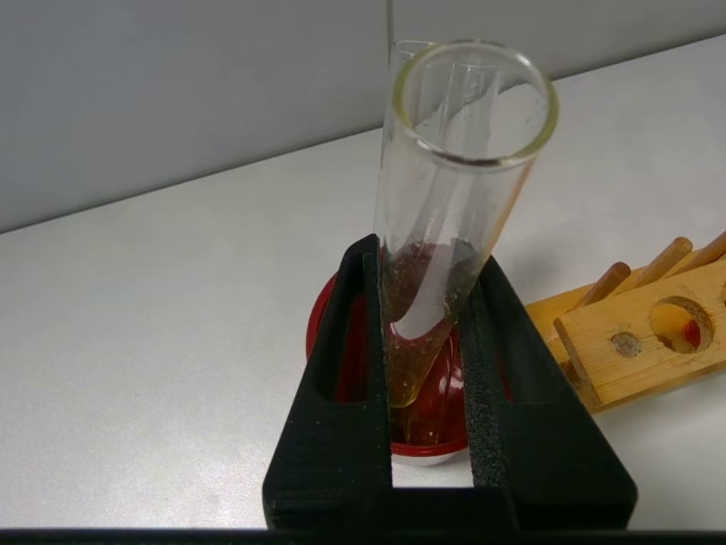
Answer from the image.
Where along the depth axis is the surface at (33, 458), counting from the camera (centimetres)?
26.1 centimetres
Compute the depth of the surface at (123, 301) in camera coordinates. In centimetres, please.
29.6 centimetres
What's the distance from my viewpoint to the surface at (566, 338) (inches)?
7.0 inches
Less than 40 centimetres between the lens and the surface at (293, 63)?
yes
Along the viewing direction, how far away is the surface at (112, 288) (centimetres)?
30.1 centimetres
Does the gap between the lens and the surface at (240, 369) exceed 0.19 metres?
yes
